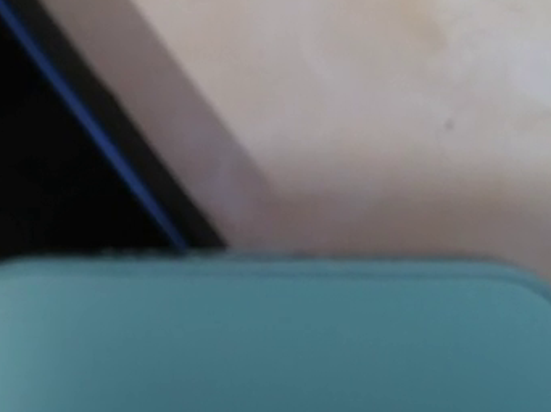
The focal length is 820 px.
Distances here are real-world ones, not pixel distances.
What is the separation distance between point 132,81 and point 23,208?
0.076 feet

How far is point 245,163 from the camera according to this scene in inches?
4.20

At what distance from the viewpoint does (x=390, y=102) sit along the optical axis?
106mm

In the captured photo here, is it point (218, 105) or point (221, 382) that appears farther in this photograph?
point (218, 105)

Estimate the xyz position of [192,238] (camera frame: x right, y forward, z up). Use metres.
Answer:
(-0.010, 0.098, -0.004)

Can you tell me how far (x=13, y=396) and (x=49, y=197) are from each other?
0.025m

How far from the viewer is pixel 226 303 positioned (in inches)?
3.23

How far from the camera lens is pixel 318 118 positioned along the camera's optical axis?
0.348ft

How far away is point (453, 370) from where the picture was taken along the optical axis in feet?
0.273

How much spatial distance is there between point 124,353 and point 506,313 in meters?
0.039

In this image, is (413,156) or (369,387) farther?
(413,156)

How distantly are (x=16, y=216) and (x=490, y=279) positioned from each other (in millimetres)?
55

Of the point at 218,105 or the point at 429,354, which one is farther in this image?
the point at 218,105

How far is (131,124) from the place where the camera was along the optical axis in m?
0.102

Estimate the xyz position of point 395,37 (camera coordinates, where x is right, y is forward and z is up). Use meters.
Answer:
(0.016, 0.105, 0.022)

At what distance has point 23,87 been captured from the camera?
0.316ft

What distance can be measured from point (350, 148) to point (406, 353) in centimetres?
3.2

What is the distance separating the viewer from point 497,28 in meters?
0.105

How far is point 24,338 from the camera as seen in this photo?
3.24 inches

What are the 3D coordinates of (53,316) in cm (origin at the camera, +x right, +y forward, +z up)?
(-2.3, 8.2, -1.1)

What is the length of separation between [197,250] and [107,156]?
0.051ft
